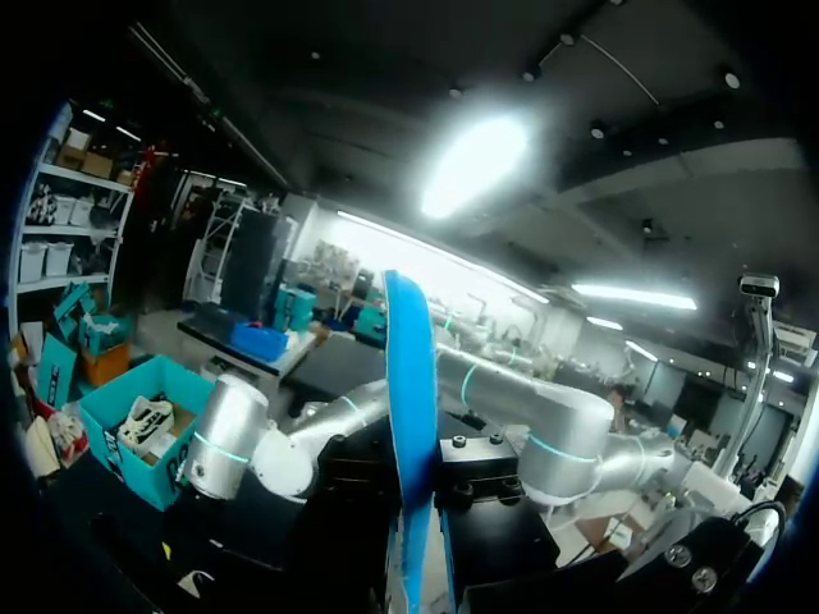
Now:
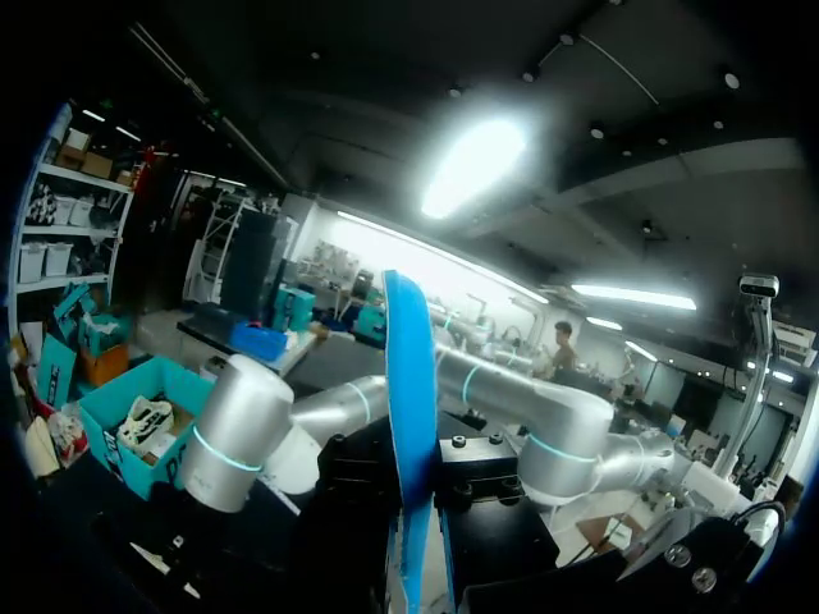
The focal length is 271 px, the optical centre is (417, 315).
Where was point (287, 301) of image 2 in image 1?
[287, 301]
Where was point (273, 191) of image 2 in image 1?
[273, 191]
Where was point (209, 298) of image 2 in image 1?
[209, 298]
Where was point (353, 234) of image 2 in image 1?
[354, 234]
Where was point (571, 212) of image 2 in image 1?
[571, 212]
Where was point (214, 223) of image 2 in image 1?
[214, 223]
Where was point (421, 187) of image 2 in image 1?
[421, 186]
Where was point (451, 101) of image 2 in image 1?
[451, 101]
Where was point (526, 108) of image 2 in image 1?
[526, 107]
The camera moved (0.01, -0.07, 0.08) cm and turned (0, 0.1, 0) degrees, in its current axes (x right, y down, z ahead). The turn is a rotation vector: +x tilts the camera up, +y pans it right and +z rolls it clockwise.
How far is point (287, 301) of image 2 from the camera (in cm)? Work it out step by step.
Same point in image 1: (287, 301)
Lens distortion: too large to triangulate
Depth by eye ~ 186.7 cm
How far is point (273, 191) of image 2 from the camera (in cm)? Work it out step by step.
Same point in image 1: (273, 191)
Lens distortion: too large to triangulate
Depth by eye ~ 509.4 cm
